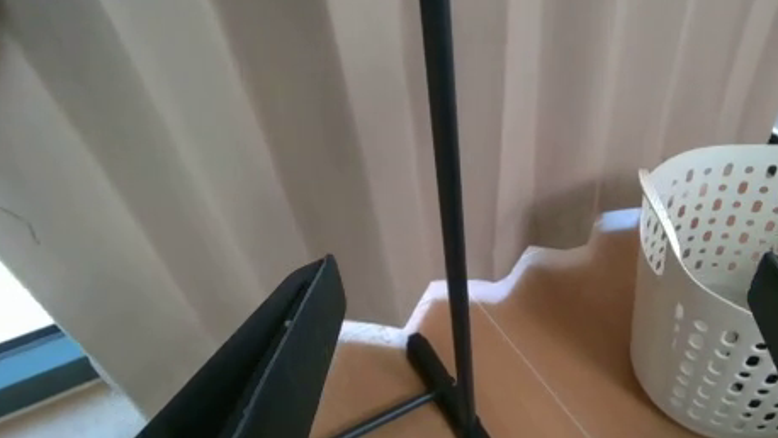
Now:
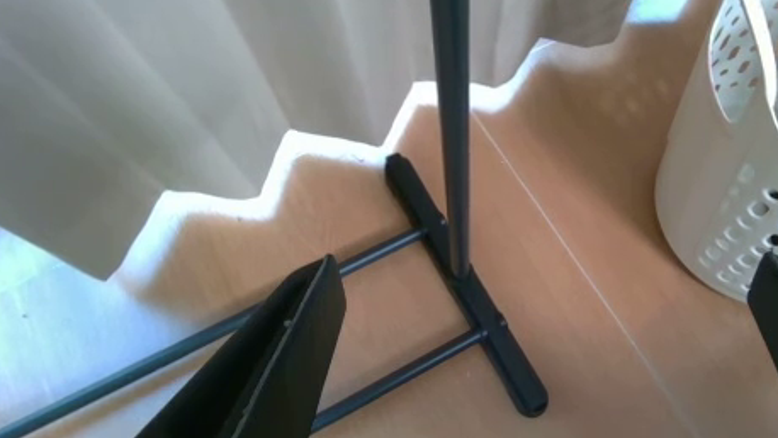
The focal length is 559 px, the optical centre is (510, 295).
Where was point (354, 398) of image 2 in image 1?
out of view
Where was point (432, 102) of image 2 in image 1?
[445, 297]
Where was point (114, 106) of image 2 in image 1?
[210, 295]
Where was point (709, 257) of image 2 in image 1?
[677, 396]
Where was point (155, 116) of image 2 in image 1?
[238, 302]
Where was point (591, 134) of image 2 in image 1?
[575, 314]
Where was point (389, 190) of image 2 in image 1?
[410, 363]
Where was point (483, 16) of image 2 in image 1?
[481, 229]
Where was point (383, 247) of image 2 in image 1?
[402, 406]
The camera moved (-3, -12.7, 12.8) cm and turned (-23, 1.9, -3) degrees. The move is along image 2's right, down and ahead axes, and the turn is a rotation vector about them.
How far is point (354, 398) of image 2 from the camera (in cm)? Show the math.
Match in image 1: out of view, so can't triangulate
Estimated depth ≈ 68.6 cm
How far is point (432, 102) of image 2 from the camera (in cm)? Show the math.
Match in image 1: (445, 297)
Lens distortion: small
Without the rotation = (445, 297) rotated by (23, -1.9, 3) degrees = (426, 55)
Parallax in y = 55 - 102 = -47 px
Pixels from centre = 55 - 295 = -240 px
Depth = (focal length * move down - pixels from centre * move ahead) / parallax = (559 * (-12.7) - (-240) * 12.8) / (-47) = (-7099.3 - (-3072)) / (-47) = -4027.3 / (-47) = 85.7 cm
